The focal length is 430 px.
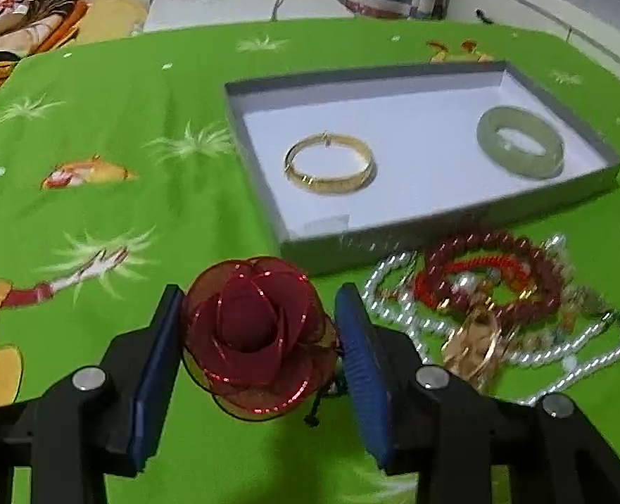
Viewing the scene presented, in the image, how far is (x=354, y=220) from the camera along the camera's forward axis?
0.865 ft

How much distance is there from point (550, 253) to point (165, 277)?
0.237m

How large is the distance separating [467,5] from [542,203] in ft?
2.549

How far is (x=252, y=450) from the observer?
17.4 cm

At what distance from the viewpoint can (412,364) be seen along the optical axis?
0.301 ft

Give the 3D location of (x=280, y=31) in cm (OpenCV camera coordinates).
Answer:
(-3.2, -26.5, 47.5)

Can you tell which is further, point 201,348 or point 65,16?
point 65,16

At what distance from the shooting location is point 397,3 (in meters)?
1.001

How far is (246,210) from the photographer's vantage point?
0.879 feet

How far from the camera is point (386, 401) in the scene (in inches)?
3.17

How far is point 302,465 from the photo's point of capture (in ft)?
0.560

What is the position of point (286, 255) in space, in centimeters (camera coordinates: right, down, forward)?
(-1.1, 0.2, 21.3)

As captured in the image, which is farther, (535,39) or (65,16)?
(65,16)

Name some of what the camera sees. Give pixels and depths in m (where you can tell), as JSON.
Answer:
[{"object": "green cloth", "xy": [137, 206], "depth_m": 0.262}, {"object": "grey tray", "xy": [412, 234], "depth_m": 0.233}, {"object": "jade bangle", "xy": [520, 139]}, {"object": "gold bangle", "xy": [329, 164]}]

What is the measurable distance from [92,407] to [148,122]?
0.304m

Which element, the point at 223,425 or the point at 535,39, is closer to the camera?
the point at 223,425

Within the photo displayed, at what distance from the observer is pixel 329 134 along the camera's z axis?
1.016 ft

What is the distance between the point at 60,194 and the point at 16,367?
132mm
